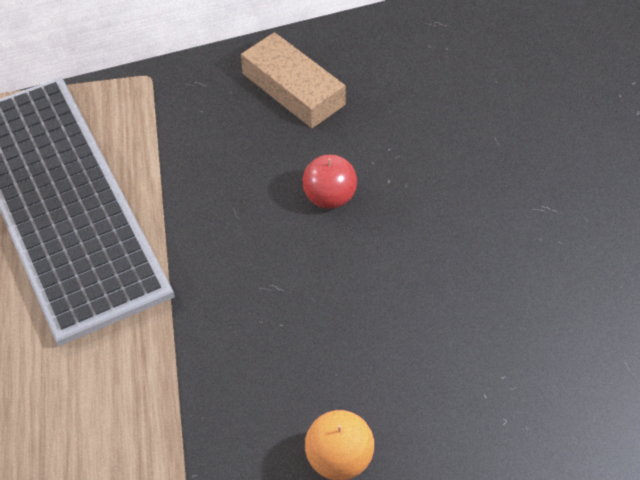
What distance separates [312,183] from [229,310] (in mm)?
167

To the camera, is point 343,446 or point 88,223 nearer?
point 343,446

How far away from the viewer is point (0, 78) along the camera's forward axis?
1548 mm

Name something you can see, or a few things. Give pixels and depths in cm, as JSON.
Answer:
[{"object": "box", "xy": [293, 79], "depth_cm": 126.4}]

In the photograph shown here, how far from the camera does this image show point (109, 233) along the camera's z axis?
3.787 ft

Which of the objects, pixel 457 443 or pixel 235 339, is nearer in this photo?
pixel 457 443

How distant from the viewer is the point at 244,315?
1112 millimetres

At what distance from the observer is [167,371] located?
42.20 inches

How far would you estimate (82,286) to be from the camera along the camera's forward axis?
1118 mm

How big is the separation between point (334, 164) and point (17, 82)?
24.94 inches

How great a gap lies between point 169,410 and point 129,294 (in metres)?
0.137

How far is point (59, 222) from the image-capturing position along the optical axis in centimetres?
116.8

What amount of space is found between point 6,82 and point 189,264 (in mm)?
578

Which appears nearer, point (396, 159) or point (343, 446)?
point (343, 446)

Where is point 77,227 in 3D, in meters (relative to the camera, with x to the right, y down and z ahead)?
(-0.266, -0.014, 1.160)

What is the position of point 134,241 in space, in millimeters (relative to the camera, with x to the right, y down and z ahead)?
(-201, 2, 1147)

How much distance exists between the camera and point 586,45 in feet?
4.396

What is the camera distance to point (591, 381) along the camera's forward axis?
41.70 inches
